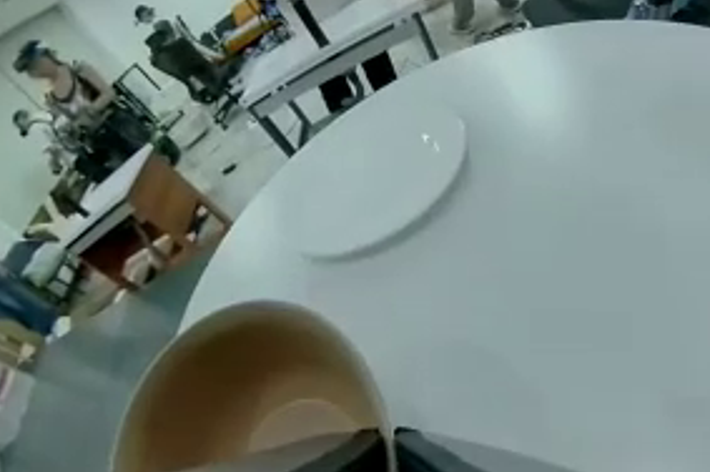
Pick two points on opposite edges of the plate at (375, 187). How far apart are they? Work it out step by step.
True span ~ 14.4 cm
Opposite edges: (293, 227), (465, 134)
Span in the image = sqrt((465 - 293)**2 + (227 - 134)**2) = 196 px
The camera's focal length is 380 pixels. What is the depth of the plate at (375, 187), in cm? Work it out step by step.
Depth = focal length * true span / span in the image = 380 * 14.4 / 196 = 27.9 cm
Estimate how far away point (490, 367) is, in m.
0.158
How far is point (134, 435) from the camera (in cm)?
12.9
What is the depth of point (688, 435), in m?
0.106
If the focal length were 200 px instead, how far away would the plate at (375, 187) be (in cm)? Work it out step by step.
Depth = focal length * true span / span in the image = 200 * 14.4 / 196 = 14.7 cm
